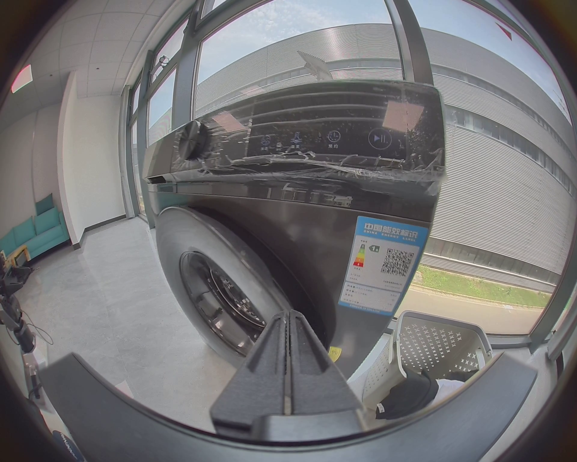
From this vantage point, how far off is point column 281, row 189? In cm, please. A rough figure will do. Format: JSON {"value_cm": 15}
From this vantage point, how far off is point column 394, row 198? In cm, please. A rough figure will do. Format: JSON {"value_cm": 11}
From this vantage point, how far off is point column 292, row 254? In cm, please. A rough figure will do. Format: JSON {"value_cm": 18}
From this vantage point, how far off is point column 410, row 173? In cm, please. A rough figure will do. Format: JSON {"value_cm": 10}
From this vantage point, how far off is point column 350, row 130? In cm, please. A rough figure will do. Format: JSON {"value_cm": 11}
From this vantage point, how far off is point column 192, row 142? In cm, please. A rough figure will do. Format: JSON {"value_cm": 18}
